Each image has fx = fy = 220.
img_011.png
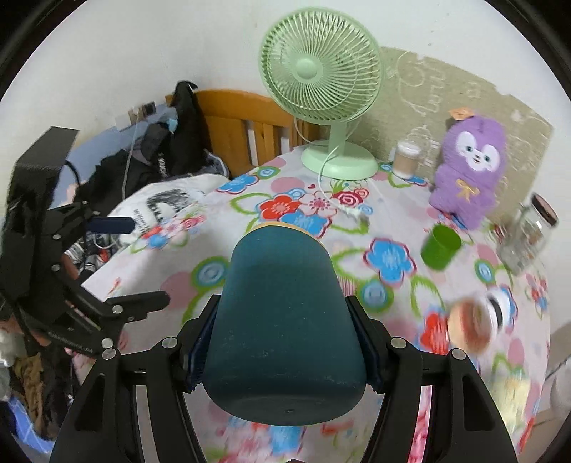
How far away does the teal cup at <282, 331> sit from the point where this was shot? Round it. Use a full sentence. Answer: The teal cup at <282, 331> is at a depth of 7cm.
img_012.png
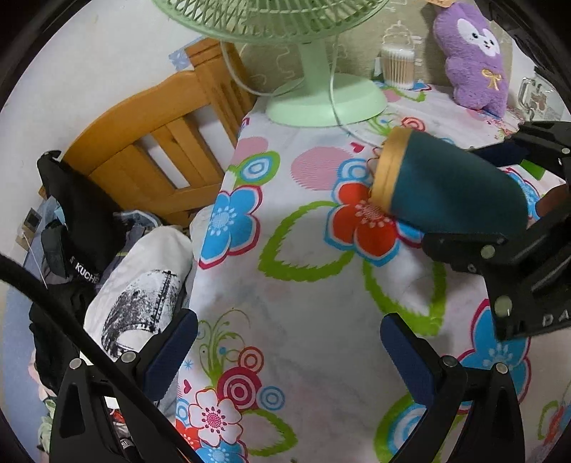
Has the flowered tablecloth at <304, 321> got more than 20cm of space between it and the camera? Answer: no
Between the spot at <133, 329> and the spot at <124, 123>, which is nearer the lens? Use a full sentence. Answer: In the depth comparison of the spot at <124, 123> and the spot at <133, 329>, the closer one is the spot at <133, 329>.
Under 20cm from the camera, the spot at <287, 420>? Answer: yes
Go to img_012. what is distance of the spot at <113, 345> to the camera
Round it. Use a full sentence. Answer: From the look of it, the spot at <113, 345> is 22cm from the camera.
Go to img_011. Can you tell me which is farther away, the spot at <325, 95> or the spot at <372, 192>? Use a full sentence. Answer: Of the pair the spot at <325, 95> and the spot at <372, 192>, the one farther out is the spot at <372, 192>.
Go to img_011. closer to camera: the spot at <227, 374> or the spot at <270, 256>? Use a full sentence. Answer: Depth-wise, of the spot at <227, 374> and the spot at <270, 256>, the nearer is the spot at <227, 374>.
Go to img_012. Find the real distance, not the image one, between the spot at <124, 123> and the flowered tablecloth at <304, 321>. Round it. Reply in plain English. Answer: Straight-line distance, the spot at <124, 123> to the flowered tablecloth at <304, 321>: 51cm.
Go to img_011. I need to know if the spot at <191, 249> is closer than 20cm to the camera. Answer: no
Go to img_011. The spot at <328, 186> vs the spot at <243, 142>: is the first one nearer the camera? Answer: yes
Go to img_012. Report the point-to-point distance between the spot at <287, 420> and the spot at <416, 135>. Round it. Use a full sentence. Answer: A string stretched from the spot at <287, 420> to the spot at <416, 135> would measure 19cm.
